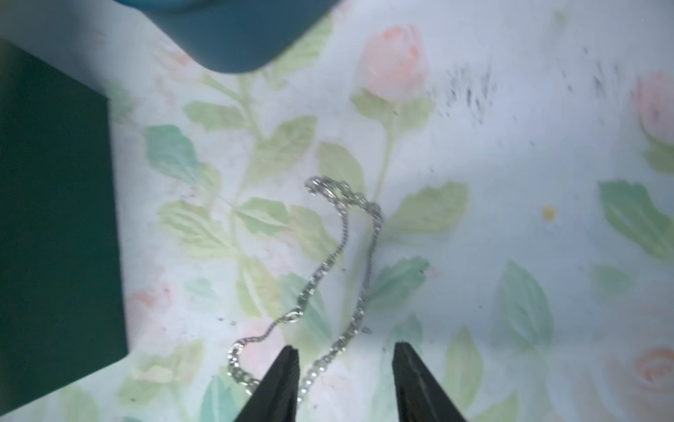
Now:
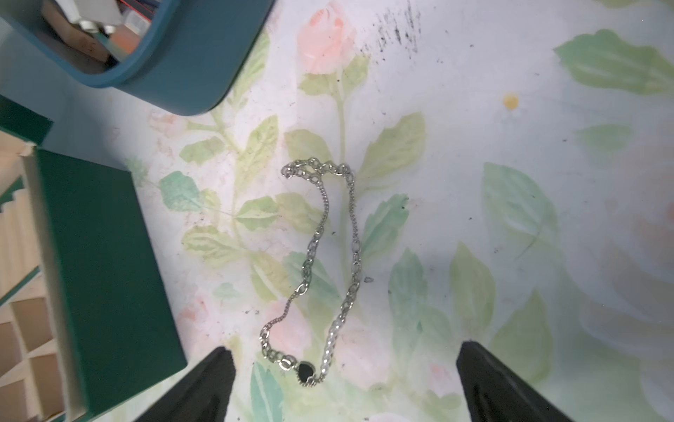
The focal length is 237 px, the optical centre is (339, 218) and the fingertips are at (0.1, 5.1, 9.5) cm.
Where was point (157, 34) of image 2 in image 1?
out of view
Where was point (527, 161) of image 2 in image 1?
[545, 274]
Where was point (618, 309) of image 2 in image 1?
out of view
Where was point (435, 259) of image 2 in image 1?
[437, 333]
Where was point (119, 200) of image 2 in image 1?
[87, 133]
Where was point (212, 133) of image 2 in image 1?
[234, 102]
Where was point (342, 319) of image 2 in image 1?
[328, 361]
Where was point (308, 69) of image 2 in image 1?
[367, 84]
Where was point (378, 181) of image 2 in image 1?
[406, 236]
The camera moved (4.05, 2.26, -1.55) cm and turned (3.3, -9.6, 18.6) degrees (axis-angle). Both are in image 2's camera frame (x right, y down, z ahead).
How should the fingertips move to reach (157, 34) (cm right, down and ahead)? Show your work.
In image 1: out of view, so can't triangulate
Depth by eye ≈ 12.9 cm
Right of the camera ≈ -10.0 cm
Down from the camera ≈ -9.4 cm
From the fingertips = (right, down, depth) - fingertips = (-10.0, -9.4, 12.9) - (0.1, 5.1, 9.5) = (-10.1, -14.5, 3.4) cm
Is that point where the fingertips would close? no
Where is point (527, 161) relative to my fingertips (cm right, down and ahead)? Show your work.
In image 1: (545, 274)
Lens distortion: small
Corrected for the turn = (545, 274) rotated by (-3.3, 9.6, -18.6) degrees = (641, 210)
Shift in x = 641 - 527 = 114 px
Pixels from centre = 641 - 339 = 302 px
Depth = (focal length * move right - pixels from centre * move ahead) / shift = (237 * 4.05 - 302 * (-1.55)) / 114 = (959.85 - (-468.1)) / 114 = 1427.95 / 114 = 12.5 cm
Right of the camera ≈ 9.9 cm
Down from the camera ≈ -2.8 cm
From the fingertips = (right, down, depth) - fingertips = (9.9, -2.8, 12.5) - (0.1, 5.1, 9.5) = (9.8, -7.9, 3.0) cm
Is that point where the fingertips would close? no
